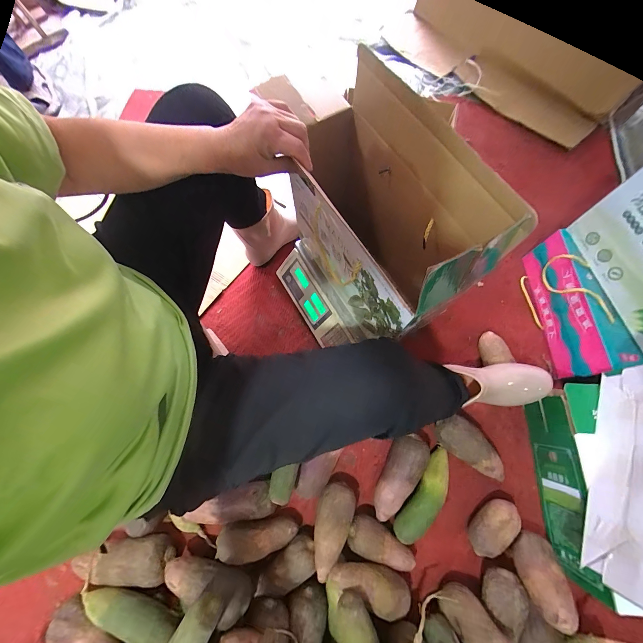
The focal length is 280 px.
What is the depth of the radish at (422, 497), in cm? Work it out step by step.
Edge pixels: (447, 451), (398, 539)
Actual span ≈ 21.1 cm
Span in pixels = √((447 − 398)² + (539 − 451)²) = 101 px
Depth = focal length × actual span / span in pixels = 280 × 21.1 / 101 = 58.5 cm
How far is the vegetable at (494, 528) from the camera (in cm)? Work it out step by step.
Edge pixels: (493, 498), (493, 558)
Actual span ≈ 12.1 cm
Span in pixels = 558 − 498 = 60 px
Depth = focal length × actual span / span in pixels = 280 × 12.1 / 60 = 56.5 cm
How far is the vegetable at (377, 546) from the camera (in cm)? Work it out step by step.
Edge pixels: (350, 526), (414, 568)
Actual span ≈ 15.4 cm
Span in pixels = √((414 − 350)² + (568 − 526)²) = 77 px
Depth = focal length × actual span / span in pixels = 280 × 15.4 / 77 = 56.0 cm
